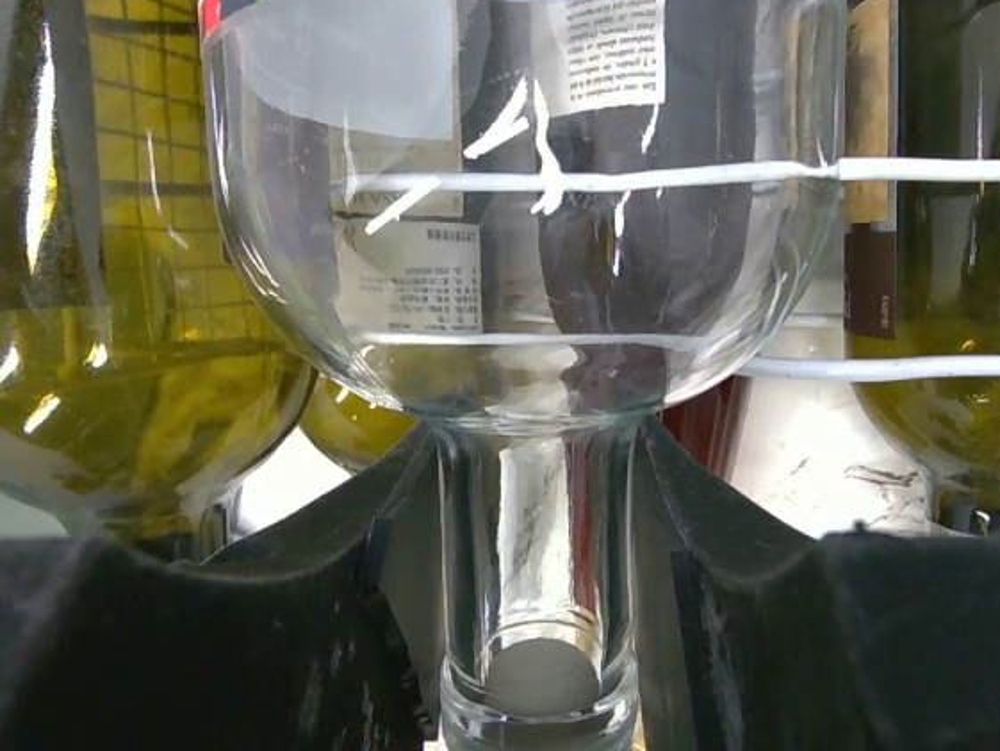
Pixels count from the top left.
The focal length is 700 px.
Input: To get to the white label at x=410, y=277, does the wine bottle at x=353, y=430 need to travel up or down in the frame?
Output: Up
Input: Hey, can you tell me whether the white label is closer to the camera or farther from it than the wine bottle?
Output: Closer
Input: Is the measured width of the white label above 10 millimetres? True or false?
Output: True
